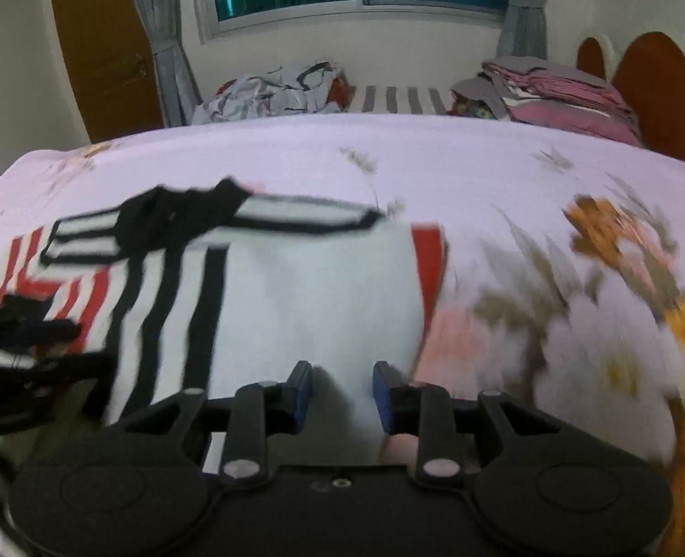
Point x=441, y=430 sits 0.069 metres from the camera.
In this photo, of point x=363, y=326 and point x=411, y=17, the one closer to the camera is point x=363, y=326.
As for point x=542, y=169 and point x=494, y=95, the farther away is point x=494, y=95.
